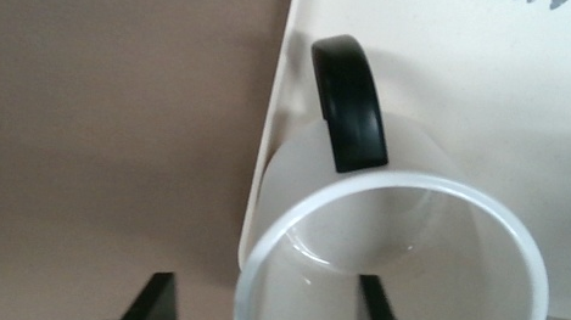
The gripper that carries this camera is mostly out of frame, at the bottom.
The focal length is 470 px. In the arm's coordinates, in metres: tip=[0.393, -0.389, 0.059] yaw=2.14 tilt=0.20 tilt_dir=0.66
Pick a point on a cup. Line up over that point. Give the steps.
Cup: at (457, 257)
Going straight down, the gripper lands at: (265, 312)
Error right in the image: about 0.078 m
Error up in the image: about 0.000 m
Image right, in the arm's axes = (cos(yaw), sin(yaw)) = (cos(2.14), sin(2.14)) = (-0.539, 0.842)
Image up, in the arm's axes = (-sin(yaw), cos(yaw)) = (-0.842, -0.539)
Move = error right * image right + error up * image up = 0.078 * (-0.539, 0.842) + 0.000 * (-0.842, -0.539) = (-0.042, 0.066) m
Target = tip + move = (0.393, -0.389) + (-0.042, 0.066) = (0.351, -0.323) m
Distance to move = sqrt((-0.042)^2 + 0.066^2) = 0.078 m
Lined up already (within 0.02 m)? 0.078 >= 0.02, so no
